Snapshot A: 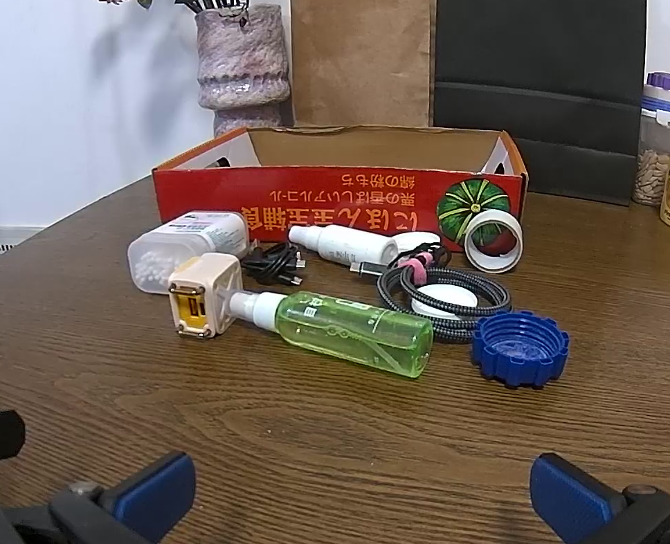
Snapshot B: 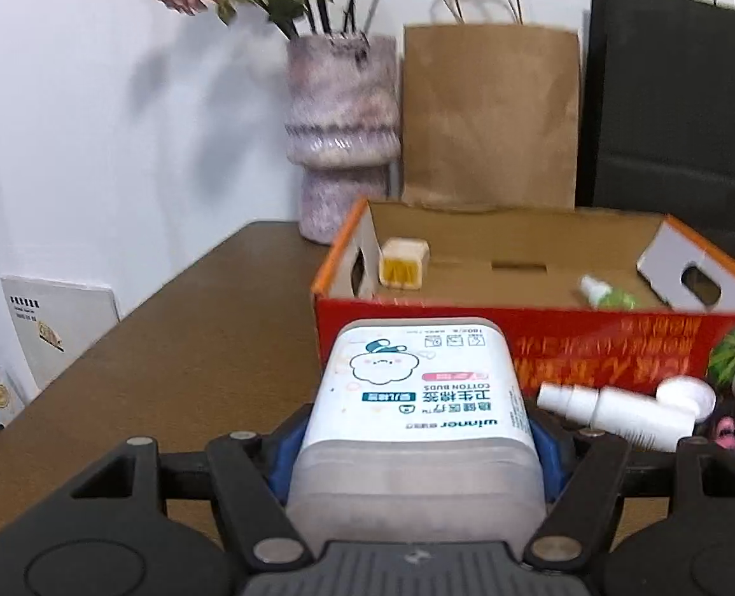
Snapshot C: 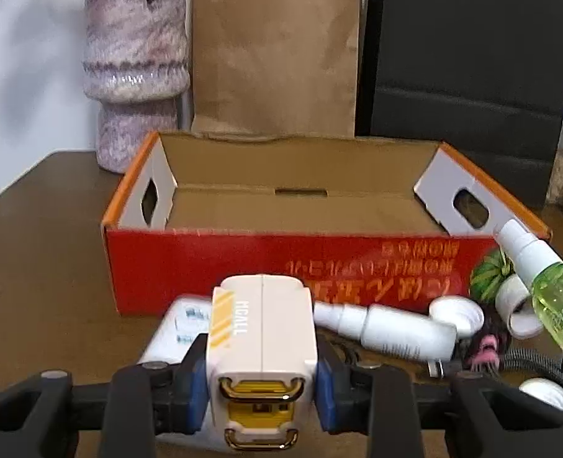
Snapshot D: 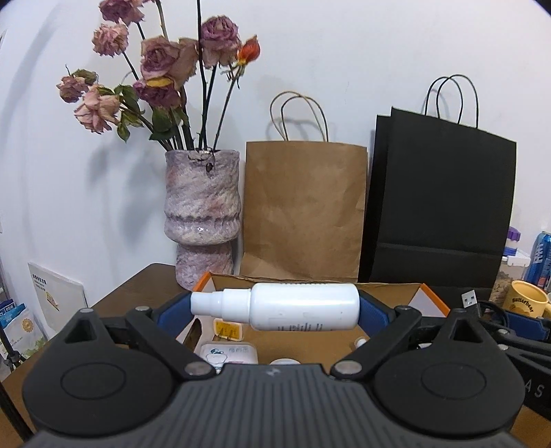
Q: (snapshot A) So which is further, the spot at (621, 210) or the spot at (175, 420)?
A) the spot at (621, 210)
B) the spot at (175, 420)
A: A
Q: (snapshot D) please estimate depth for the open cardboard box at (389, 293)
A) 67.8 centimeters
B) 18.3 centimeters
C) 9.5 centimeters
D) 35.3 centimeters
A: D
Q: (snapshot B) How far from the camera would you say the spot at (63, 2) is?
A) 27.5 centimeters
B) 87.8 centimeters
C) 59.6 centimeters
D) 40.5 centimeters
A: C
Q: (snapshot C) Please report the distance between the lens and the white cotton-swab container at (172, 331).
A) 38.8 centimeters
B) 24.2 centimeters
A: B
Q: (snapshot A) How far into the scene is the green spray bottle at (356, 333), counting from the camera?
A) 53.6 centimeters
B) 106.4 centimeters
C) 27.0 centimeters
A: C
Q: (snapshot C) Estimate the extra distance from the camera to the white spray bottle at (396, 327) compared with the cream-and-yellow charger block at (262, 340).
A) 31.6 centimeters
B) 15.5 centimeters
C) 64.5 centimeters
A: B
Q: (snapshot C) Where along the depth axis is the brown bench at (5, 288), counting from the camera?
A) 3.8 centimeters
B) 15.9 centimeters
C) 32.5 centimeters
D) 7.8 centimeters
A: C
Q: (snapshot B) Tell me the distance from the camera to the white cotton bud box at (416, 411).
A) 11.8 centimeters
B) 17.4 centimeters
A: A
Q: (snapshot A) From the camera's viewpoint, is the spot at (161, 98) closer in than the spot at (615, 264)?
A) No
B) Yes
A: A
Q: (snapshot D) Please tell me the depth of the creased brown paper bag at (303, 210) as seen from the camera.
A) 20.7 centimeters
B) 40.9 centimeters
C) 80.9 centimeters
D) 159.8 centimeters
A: B
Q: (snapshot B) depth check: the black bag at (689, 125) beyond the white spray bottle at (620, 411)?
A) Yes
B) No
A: A
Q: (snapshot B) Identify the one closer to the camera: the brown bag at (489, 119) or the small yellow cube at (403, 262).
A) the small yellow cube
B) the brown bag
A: A
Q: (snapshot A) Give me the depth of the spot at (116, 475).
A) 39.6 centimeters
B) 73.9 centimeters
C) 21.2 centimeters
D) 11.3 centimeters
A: C
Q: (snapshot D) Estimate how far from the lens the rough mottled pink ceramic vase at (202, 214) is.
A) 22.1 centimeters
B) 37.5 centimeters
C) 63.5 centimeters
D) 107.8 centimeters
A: B
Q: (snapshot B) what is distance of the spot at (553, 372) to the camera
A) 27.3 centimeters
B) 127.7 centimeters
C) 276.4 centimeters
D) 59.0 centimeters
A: A
